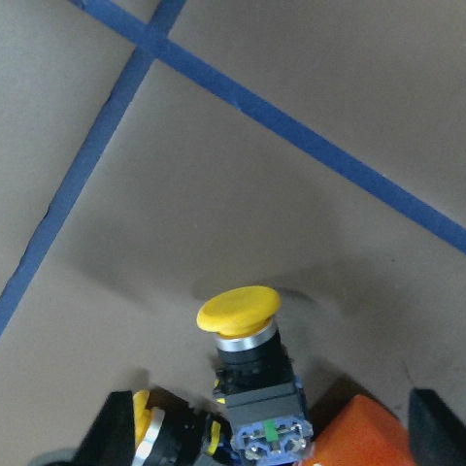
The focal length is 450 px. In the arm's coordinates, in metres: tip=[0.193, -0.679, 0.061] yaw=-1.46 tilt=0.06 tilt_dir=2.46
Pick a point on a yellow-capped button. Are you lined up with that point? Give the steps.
Yellow-capped button: at (239, 313)
Spot straight below the gripper: (270, 352)
Gap right in the image: about -0.013 m
Gap up in the image: about 0.019 m
Image right, in the arm's axes = (cos(yaw), sin(yaw)) = (cos(-1.46), sin(-1.46)) = (0.111, -0.994)
Image up, in the arm's axes = (-sin(yaw), cos(yaw)) = (0.994, 0.111)
Move = gap right * image right + gap up * image up = -0.013 * (0.111, -0.994) + 0.019 * (0.994, 0.111) = (0.017, 0.015) m
Target = tip + move = (0.193, -0.679) + (0.017, 0.015) = (0.210, -0.664) m
Length of the move = sqrt(0.017^2 + 0.015^2) = 0.023 m
Lined up (within 0.02 m)? 0.023 >= 0.02, so no
